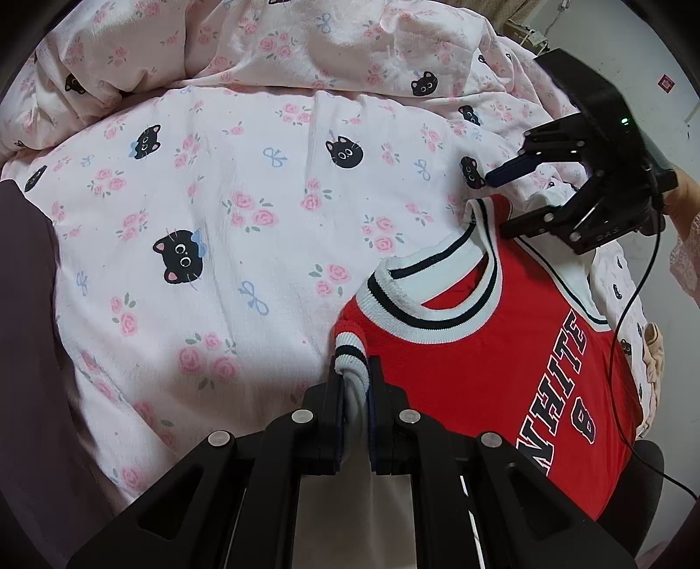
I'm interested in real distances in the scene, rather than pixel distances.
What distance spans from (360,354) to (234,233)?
8.9cm

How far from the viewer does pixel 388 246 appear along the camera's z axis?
0.519 feet

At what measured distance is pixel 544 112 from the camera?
24.2cm

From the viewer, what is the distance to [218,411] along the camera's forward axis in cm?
9.5

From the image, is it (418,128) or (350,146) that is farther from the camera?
(418,128)

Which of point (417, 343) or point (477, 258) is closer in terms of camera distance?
point (417, 343)

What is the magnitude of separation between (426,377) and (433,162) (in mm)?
176

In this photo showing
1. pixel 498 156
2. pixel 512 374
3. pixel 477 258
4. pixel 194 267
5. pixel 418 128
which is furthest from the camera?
pixel 498 156

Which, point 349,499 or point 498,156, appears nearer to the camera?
point 349,499

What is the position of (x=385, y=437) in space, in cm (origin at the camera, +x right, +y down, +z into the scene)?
(1.0, 4.1, 6.9)

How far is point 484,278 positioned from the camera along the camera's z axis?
15.9 cm

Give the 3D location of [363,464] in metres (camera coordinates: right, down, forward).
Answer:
(0.005, 0.066, 0.090)

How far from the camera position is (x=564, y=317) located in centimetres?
17.7

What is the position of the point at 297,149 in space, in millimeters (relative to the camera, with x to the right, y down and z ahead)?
(-37, -99, 161)

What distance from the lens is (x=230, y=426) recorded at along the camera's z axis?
0.311 feet

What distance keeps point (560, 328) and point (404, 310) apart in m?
0.151

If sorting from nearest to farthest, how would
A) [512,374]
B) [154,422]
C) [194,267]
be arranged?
[154,422]
[194,267]
[512,374]

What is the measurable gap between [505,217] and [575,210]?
63 millimetres

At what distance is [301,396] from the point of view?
111 millimetres

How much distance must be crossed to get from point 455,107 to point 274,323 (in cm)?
29.0

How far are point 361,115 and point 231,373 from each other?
8.01 inches

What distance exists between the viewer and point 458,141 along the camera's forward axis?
21.3 centimetres

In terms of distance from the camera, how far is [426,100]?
0.211 m
